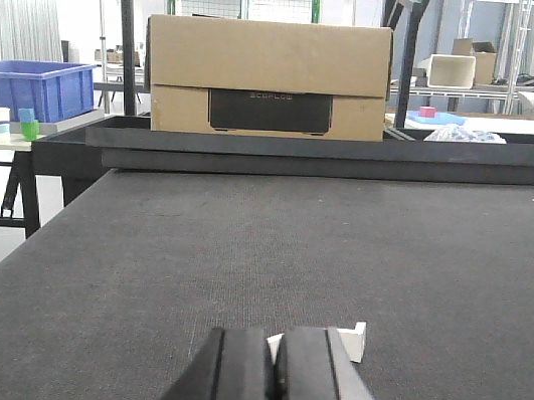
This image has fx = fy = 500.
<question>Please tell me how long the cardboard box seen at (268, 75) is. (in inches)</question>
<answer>About 17.7 inches</answer>
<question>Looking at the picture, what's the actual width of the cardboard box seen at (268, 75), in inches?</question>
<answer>About 8.2 inches</answer>
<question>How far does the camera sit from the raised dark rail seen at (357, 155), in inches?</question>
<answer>About 37.5 inches</answer>
